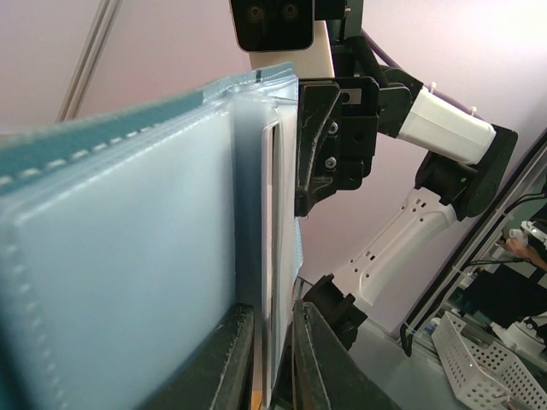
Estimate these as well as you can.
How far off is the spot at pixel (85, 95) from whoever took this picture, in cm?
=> 85.5 centimeters
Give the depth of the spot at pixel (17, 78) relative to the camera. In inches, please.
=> 27.5 inches
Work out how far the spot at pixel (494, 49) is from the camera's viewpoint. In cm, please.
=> 67.8 centimeters
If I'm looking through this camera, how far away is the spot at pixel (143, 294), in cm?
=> 6.1 centimeters
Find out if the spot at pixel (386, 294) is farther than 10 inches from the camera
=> Yep
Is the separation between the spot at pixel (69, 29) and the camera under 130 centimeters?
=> Yep
